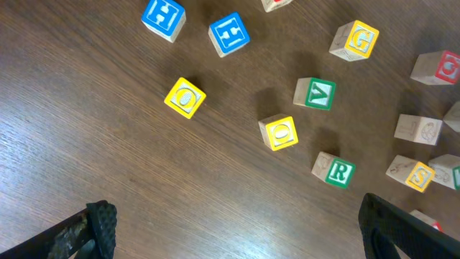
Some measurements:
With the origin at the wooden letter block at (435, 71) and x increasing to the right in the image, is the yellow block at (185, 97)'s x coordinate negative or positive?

negative

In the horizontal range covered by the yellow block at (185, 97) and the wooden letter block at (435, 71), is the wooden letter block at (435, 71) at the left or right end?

right

